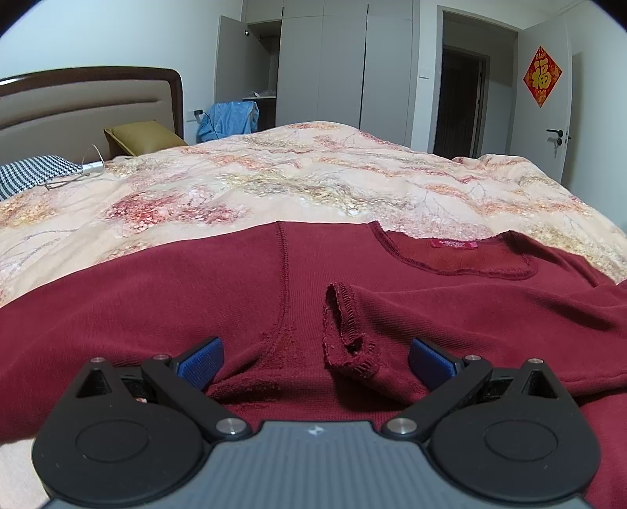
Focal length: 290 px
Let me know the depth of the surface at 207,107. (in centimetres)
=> Looks like 218.8 cm.
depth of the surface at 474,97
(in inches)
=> Roughly 124.5 in.
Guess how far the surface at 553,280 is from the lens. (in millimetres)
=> I'd estimate 219 mm.
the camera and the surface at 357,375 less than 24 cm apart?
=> Yes.
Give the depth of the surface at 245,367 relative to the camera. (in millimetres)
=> It's 135 mm away.
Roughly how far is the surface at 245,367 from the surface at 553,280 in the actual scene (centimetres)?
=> Close to 28.6 cm.
